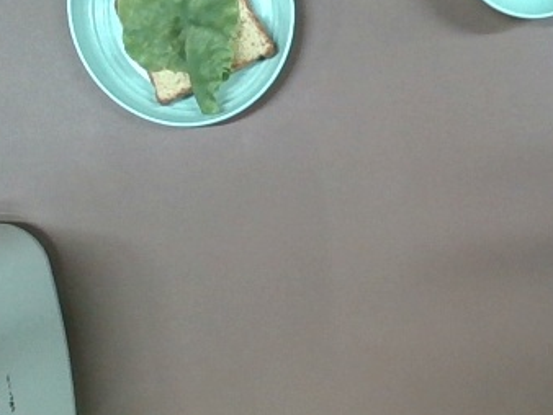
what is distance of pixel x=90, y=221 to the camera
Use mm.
647 millimetres
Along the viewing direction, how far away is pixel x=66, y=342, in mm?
650 millimetres
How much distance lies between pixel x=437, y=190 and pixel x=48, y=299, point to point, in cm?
38.2 centimetres
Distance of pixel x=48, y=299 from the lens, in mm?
626 millimetres
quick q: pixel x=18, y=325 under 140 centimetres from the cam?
yes
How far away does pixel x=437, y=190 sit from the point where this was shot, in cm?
59.3 centimetres
